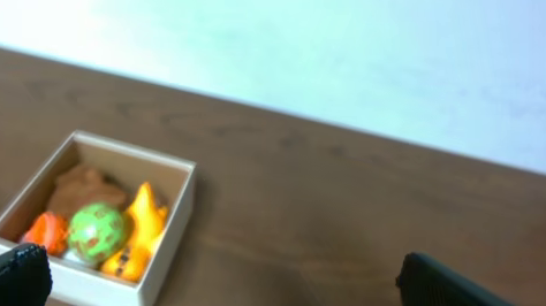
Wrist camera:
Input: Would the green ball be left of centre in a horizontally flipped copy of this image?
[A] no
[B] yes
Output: [A] no
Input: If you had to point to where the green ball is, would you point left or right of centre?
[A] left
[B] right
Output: [A] left
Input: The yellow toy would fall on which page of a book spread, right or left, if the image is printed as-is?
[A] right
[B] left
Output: [B] left
